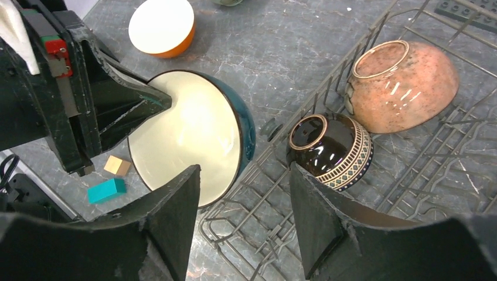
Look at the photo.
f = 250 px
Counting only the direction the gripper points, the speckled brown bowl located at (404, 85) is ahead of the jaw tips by 5.5 inches.
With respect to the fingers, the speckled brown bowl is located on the right.
